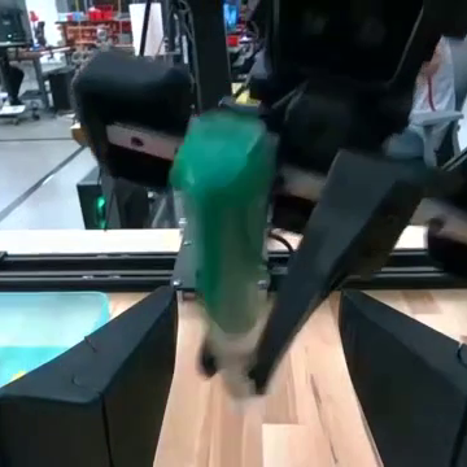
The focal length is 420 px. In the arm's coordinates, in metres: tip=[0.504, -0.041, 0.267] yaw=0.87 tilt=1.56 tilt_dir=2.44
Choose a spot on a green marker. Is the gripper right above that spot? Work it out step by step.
Green marker: at (223, 221)
Spot straight below the gripper: (267, 339)
Gap right in the picture ≈ -0.010 m
Gap up in the picture ≈ -0.001 m
Picture right, in the arm's axes = (cos(yaw), sin(yaw)) = (cos(0.87), sin(0.87)) = (0.645, 0.764)
Picture up, in the arm's axes = (-sin(yaw), cos(yaw)) = (-0.764, 0.645)
Move = gap right * picture right + gap up * picture up = -0.010 * (0.645, 0.764) + (-0.001) * (-0.764, 0.645) = (-0.006, -0.008) m
Target = tip + move = (0.504, -0.041) + (-0.006, -0.008) = (0.498, -0.049) m
Distance to move = sqrt((-0.006)^2 + (-0.008)^2) = 0.010 m
Lined up (within 0.02 m)? 0.010 < 0.02, so yes
